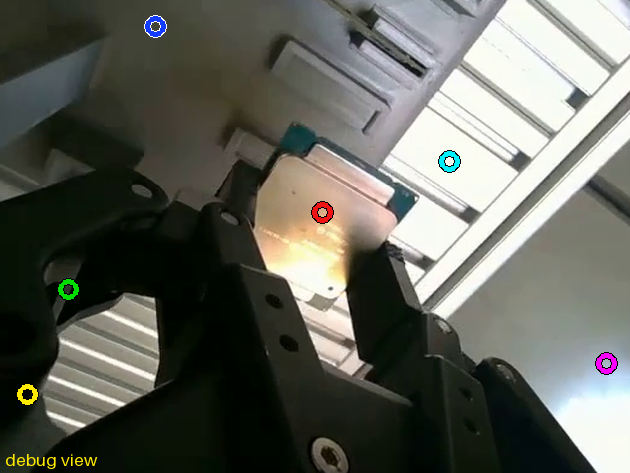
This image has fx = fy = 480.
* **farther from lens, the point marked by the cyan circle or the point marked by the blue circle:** point marked by the cyan circle
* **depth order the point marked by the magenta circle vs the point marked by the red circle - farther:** point marked by the magenta circle
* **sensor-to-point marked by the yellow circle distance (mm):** 60
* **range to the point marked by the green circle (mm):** 87
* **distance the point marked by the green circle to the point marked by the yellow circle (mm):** 31
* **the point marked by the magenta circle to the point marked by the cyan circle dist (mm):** 1611
